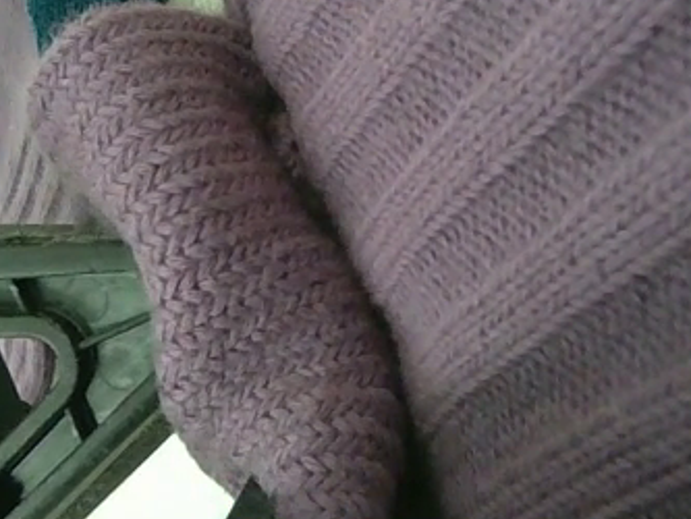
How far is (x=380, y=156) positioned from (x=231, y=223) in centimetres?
1.8

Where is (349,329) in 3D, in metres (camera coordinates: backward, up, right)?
(-0.090, -0.007, 0.000)

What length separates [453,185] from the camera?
8.1 cm

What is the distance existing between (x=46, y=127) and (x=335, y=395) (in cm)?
5.0

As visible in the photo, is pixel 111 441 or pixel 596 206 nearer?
pixel 596 206

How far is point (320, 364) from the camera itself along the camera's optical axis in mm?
86

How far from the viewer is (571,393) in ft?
0.242

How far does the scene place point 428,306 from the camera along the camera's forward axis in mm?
87

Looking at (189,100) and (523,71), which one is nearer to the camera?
(523,71)

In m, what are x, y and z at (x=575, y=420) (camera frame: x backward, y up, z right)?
(-0.075, -0.014, 0.021)

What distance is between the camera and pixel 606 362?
70 millimetres

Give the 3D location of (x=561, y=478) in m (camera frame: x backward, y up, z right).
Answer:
(-0.077, -0.020, 0.020)

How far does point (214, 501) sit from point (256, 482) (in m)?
0.082

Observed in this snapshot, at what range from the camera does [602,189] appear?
6.7 cm

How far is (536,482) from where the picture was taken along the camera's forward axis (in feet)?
0.261

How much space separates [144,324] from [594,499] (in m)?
0.048

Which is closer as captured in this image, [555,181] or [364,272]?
[555,181]

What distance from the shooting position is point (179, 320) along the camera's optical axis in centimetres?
8.4

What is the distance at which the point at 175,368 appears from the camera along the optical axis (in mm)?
84

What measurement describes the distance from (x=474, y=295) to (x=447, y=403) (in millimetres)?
13
